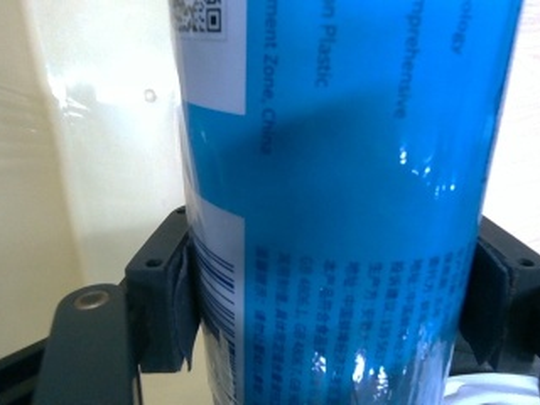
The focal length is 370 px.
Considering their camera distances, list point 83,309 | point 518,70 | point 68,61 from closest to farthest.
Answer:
point 83,309 → point 68,61 → point 518,70

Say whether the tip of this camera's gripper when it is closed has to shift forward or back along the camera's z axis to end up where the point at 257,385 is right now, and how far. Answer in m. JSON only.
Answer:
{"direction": "back", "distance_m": 0.044}

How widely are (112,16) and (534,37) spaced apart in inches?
14.79

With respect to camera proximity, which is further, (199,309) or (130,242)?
(130,242)

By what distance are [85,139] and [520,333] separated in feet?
0.91

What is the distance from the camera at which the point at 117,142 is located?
10.68 inches

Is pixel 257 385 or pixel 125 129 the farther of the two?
pixel 125 129

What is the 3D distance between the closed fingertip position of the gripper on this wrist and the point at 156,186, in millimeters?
197

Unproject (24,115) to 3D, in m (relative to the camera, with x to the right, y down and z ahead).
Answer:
(-0.167, -0.059, 0.254)

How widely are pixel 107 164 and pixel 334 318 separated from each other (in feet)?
0.83

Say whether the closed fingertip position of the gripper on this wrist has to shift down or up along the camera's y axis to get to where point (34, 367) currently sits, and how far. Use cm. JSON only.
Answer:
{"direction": "down", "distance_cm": 2.0}

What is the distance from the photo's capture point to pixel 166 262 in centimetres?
7.1

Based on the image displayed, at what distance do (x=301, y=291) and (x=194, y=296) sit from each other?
0.03 meters

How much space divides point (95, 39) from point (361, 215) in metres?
0.27

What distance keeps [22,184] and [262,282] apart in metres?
0.26

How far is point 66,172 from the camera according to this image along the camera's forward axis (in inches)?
10.47

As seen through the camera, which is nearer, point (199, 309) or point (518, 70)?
point (199, 309)

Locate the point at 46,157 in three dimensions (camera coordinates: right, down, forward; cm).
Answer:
(-15.6, -3.1, 26.1)

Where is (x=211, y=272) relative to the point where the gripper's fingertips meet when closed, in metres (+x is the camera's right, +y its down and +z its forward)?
(-0.025, 0.006, -0.044)

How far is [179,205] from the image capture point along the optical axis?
287 millimetres

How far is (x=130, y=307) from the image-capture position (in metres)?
0.07

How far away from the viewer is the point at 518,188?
0.36 m

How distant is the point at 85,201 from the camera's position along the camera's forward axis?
0.890ft

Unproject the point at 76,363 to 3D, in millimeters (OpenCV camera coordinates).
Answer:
(-27, 23, 52)

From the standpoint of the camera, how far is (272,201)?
5.7cm

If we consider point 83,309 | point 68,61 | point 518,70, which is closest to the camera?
point 83,309

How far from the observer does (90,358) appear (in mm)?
53
